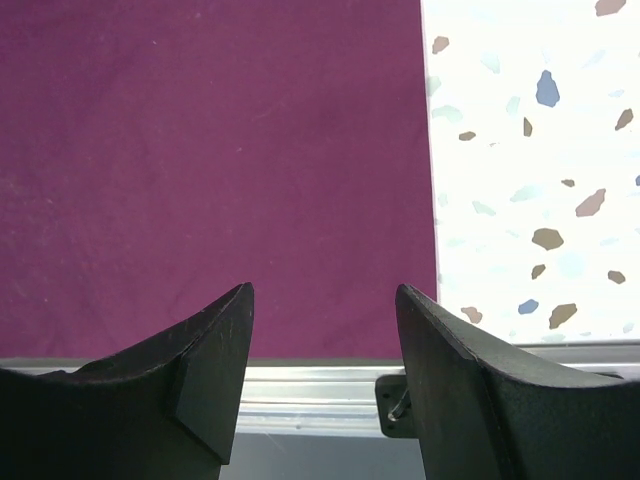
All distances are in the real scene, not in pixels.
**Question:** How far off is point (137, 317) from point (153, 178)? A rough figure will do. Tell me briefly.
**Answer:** About 6 inches, straight-line.

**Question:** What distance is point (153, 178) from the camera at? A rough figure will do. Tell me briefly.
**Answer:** It's about 12 inches away.

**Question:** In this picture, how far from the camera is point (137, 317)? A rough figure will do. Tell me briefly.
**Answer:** Point (137, 317) sits about 15 inches away.

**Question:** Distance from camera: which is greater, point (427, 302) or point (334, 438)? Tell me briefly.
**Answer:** That would be point (334, 438).

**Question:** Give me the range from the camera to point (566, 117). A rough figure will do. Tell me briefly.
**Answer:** Approximately 9 inches.

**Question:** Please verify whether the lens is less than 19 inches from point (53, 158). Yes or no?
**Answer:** yes

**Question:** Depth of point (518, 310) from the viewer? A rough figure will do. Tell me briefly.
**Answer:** It's about 12 inches away.

